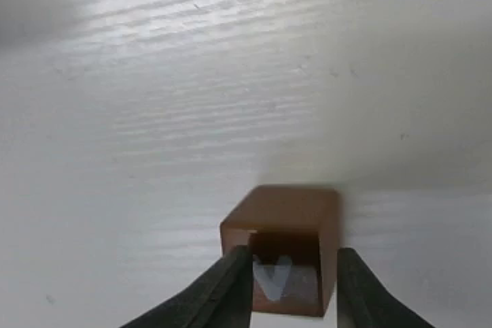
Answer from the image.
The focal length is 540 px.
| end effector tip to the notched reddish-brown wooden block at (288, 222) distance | 1 centimetre. |
